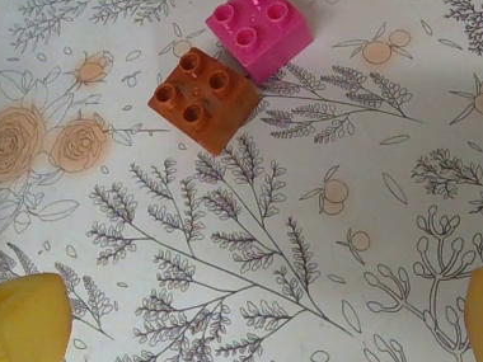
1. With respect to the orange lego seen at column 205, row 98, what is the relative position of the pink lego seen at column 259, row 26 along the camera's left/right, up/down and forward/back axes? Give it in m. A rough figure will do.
0.02 m to the right, 0.03 m up and 0.01 m forward
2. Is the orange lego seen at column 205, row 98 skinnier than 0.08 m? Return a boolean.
true
